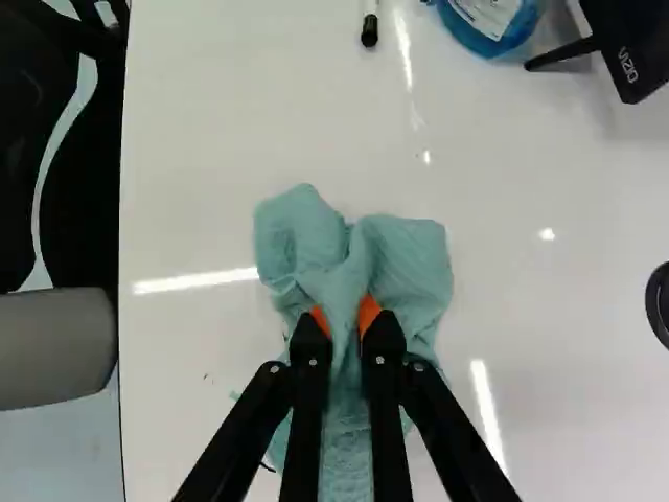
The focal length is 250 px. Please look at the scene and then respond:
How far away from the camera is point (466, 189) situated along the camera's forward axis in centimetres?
23.4

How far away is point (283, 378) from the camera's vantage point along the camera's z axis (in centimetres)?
12.2

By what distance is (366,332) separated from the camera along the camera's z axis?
13.0 centimetres

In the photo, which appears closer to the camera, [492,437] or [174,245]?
[492,437]

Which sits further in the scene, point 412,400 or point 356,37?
point 356,37

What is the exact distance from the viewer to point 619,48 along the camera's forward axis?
0.648ft

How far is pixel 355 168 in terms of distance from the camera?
238 millimetres

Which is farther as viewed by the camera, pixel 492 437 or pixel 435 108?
pixel 435 108

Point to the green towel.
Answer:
[402, 261]

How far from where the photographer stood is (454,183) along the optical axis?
0.235 metres

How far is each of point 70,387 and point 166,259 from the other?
12.3 cm

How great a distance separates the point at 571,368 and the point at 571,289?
0.219 ft

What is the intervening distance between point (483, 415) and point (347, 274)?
0.543 ft

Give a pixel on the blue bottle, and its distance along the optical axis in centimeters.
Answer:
(486, 23), 23.0 centimeters

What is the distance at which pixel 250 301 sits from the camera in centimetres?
21.5

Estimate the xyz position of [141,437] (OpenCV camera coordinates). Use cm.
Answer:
(-16.2, 14.1, 19.5)

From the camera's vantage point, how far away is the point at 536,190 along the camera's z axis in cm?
23.3

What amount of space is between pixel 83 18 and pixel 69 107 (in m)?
0.159

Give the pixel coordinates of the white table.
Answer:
(209, 397)

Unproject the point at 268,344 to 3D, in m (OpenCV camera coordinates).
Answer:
(-0.063, 0.070, 0.208)
